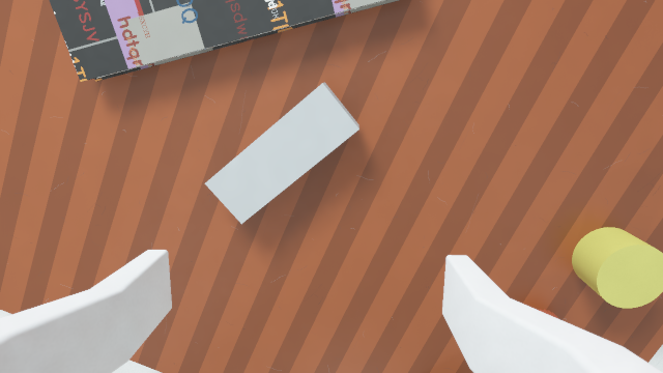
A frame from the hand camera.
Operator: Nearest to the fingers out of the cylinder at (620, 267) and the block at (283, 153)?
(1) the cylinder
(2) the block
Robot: (2)
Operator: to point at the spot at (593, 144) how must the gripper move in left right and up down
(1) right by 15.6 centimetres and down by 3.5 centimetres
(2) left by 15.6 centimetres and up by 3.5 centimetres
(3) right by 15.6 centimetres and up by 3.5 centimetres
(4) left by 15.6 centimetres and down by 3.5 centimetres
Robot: (3)
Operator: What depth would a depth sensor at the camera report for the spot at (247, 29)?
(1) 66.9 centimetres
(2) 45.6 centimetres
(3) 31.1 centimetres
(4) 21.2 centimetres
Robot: (4)
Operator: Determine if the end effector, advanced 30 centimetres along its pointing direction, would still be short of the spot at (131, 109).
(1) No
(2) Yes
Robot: (1)
